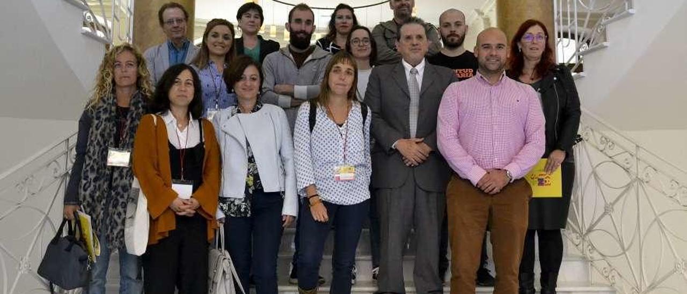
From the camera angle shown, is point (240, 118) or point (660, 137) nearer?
point (240, 118)

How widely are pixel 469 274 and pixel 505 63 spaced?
1173 mm

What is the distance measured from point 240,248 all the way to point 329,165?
0.63 m

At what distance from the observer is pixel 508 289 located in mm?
2746

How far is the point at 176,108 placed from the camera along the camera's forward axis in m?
2.81

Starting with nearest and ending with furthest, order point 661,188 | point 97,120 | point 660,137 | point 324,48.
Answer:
1. point 97,120
2. point 661,188
3. point 324,48
4. point 660,137

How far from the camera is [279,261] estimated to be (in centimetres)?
364

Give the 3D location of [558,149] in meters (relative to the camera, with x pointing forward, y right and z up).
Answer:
(3.05, 1.22, -0.01)

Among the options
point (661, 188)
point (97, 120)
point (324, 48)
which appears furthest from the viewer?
point (324, 48)

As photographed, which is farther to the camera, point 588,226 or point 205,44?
point 588,226

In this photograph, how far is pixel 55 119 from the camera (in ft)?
14.9

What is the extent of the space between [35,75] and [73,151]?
779 millimetres

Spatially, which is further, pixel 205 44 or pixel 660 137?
pixel 660 137

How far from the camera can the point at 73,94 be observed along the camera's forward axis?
420 cm

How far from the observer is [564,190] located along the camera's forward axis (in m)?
3.12

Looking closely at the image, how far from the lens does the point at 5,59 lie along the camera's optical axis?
378 centimetres

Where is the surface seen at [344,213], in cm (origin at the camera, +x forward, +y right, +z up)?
(284, 1, -35)

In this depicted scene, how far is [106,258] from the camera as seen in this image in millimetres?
2824

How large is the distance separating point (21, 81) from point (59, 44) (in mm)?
420

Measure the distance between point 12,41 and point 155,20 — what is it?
157 centimetres

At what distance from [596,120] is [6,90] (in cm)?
437

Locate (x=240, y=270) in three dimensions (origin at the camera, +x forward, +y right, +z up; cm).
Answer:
(280, -54, -64)

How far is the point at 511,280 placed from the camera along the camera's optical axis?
2.75m
